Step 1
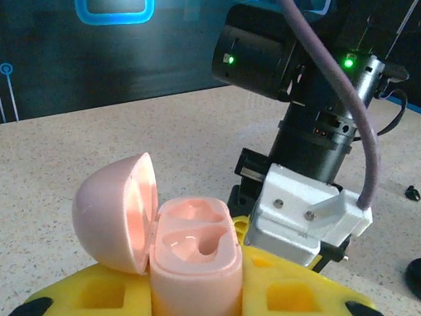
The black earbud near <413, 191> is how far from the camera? I'd estimate 44.6 cm.
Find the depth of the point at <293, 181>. Roughly 22.6 cm from the viewpoint.
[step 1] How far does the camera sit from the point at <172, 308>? It's roughly 6.4 cm from the lens.
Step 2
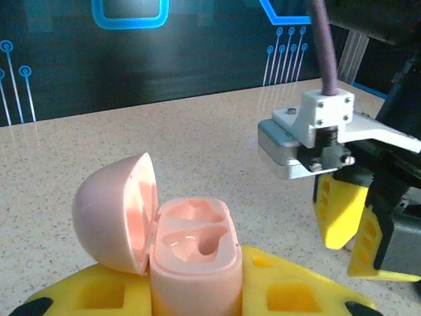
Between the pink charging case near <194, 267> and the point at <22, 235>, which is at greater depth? It's the point at <22, 235>.
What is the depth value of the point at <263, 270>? Roughly 7.4 cm.
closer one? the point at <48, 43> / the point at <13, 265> The point at <13, 265> is the nearer one.
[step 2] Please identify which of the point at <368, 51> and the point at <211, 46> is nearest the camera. Should be the point at <211, 46>.
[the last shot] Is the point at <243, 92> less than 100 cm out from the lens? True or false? true
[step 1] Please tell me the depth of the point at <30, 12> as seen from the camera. I'd estimate 43.8 cm.
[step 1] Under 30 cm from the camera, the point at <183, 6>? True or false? false
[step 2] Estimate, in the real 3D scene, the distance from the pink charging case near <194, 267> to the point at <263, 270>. 1.8 cm or so.
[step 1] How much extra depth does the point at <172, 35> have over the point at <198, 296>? Roughly 52.3 cm.
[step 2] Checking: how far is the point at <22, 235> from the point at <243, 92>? Just about 52.8 cm.
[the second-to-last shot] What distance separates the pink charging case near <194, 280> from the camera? About 6.1 cm from the camera.
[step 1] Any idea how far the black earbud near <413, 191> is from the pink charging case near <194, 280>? Around 47.3 cm.
